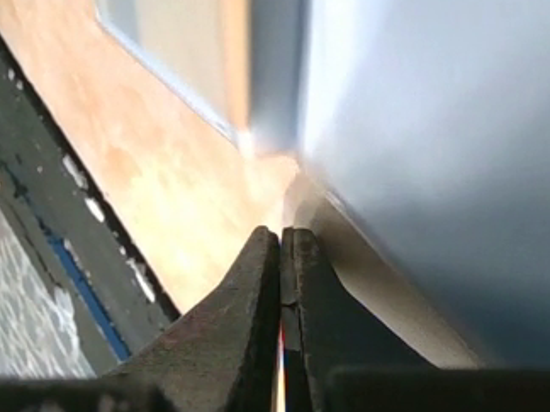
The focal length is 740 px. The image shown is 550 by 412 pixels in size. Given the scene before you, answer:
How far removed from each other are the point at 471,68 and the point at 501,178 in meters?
0.02

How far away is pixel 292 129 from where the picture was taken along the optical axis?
0.13 meters

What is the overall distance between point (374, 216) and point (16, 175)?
236mm

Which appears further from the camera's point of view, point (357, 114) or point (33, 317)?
point (33, 317)

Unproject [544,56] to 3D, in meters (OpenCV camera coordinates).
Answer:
(0.031, -0.017, 0.083)

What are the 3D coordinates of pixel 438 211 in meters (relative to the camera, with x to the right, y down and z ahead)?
(0.025, 0.001, 0.111)

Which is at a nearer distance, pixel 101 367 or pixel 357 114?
pixel 357 114

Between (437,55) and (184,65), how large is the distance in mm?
59

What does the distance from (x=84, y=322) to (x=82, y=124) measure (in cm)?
11.1

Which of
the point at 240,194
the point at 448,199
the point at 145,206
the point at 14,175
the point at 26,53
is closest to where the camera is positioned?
the point at 448,199

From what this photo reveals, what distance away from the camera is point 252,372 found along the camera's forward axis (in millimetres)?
80

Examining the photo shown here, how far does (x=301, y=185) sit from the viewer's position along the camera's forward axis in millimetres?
141

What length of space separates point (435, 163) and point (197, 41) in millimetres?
51

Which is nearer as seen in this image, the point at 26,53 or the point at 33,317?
the point at 26,53

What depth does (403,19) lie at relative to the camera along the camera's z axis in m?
0.10

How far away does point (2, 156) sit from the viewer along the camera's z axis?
0.33 metres

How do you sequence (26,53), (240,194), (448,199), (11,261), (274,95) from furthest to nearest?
(11,261), (26,53), (240,194), (274,95), (448,199)

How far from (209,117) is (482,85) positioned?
6.3 cm

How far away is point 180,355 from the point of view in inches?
3.36

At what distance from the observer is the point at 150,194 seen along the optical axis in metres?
0.21

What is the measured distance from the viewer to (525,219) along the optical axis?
9.7cm

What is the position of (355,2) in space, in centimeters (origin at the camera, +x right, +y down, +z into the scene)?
(1.2, -3.0, 10.4)

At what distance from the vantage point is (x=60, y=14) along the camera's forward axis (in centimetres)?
21.3
